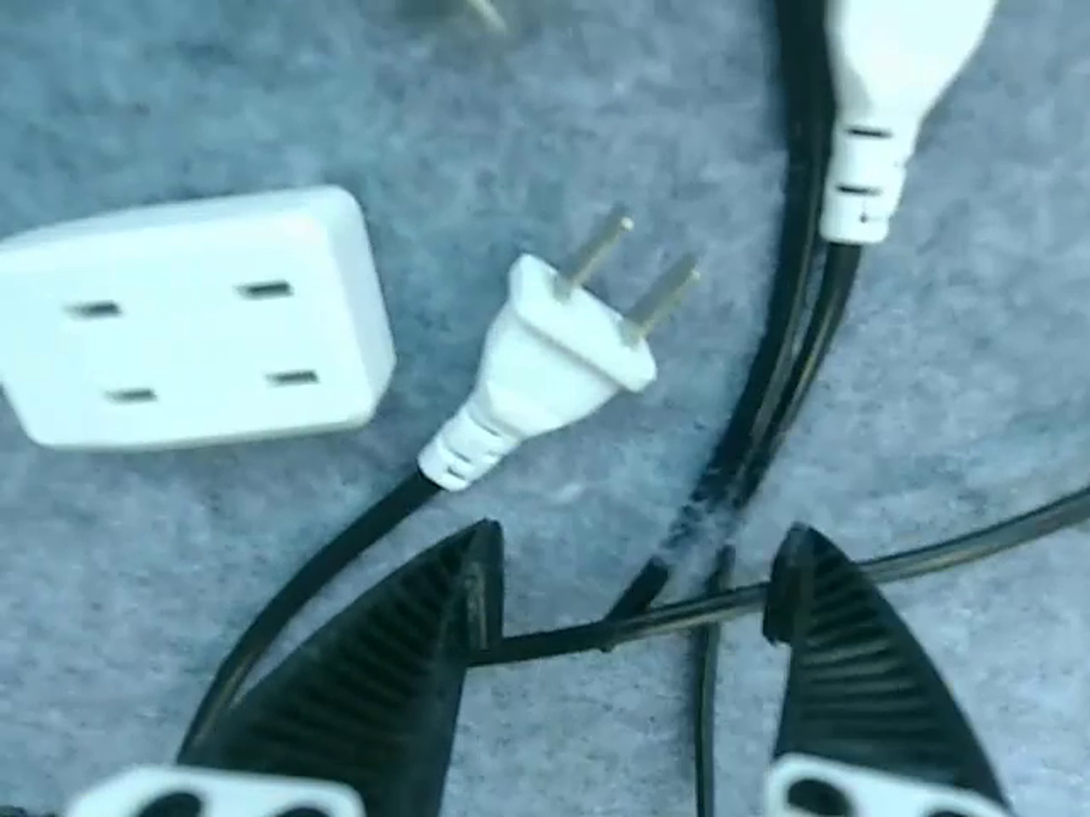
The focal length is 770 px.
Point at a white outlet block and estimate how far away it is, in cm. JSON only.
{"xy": [188, 315], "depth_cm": 9.8}
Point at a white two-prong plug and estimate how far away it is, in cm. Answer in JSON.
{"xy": [556, 348], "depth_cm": 11.0}
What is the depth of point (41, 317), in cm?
9.9
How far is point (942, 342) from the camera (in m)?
0.122
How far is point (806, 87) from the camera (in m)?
0.103
